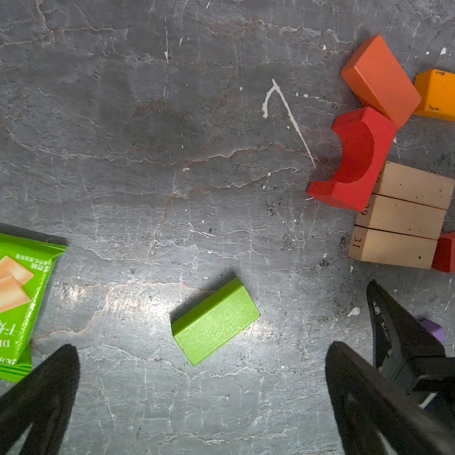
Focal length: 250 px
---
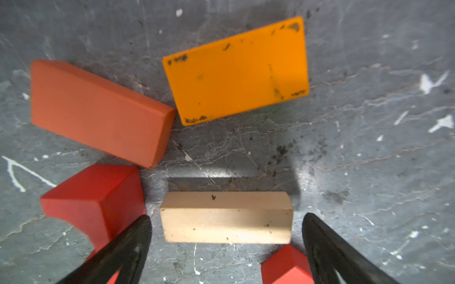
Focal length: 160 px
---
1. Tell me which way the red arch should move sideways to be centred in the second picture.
Right
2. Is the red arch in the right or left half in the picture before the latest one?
Right
